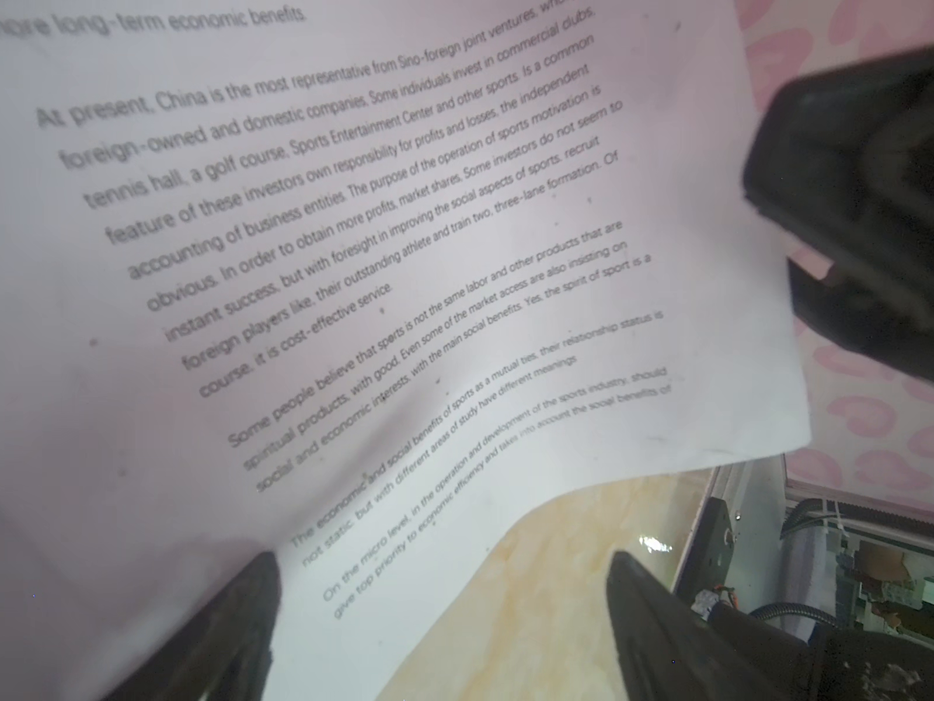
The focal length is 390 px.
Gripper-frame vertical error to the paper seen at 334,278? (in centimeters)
5.8 cm up
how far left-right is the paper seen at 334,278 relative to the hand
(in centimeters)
2.6 cm to the left
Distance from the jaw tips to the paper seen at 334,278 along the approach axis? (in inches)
1.5 in
